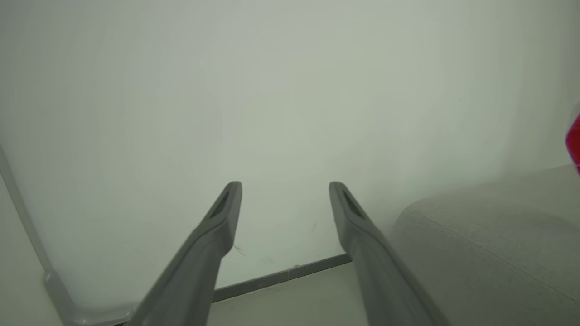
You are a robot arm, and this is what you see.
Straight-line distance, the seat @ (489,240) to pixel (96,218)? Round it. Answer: 37 inches
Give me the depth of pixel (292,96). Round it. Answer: 25 inches
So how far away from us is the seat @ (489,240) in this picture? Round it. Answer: 17 inches
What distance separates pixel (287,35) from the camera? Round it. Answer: 23 inches
